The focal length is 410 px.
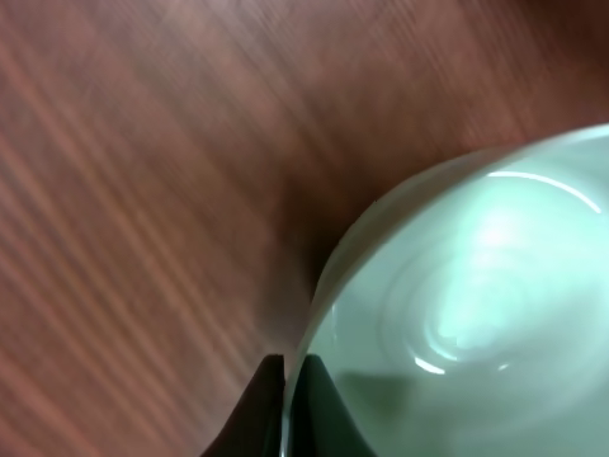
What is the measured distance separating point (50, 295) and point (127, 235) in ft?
0.107

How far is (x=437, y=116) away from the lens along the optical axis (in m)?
0.105

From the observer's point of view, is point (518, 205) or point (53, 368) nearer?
point (518, 205)

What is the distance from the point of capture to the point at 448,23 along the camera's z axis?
9.7cm

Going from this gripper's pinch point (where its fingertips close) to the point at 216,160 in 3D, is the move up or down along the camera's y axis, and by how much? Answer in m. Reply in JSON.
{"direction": "up", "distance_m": 0.052}

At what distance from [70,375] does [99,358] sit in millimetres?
13

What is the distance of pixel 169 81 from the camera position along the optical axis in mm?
101

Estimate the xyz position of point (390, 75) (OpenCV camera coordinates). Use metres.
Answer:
(0.021, -0.038, 0.101)

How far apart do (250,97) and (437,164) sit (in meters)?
0.051

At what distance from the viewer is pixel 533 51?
100mm

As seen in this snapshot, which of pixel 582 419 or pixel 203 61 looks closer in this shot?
pixel 203 61

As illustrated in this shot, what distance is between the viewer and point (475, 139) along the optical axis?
107 mm

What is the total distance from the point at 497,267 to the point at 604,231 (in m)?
0.030

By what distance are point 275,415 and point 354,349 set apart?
0.062m

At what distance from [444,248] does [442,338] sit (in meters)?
0.032

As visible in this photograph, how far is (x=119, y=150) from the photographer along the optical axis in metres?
0.106

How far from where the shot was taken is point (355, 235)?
11.3cm

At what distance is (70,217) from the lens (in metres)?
0.113

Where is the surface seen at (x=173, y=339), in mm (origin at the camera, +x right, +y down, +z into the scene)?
(-41, 35, 127)

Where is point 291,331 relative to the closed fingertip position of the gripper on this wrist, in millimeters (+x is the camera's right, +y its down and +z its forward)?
(-1, -2, 32)

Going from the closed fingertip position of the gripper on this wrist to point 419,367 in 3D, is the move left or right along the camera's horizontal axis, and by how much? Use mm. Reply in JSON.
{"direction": "right", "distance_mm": 40}

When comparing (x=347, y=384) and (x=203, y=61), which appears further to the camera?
(x=347, y=384)

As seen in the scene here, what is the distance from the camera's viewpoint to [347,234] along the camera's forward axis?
11.5 centimetres

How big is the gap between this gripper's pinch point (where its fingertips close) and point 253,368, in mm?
40

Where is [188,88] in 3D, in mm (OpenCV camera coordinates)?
(-29, -35, 101)
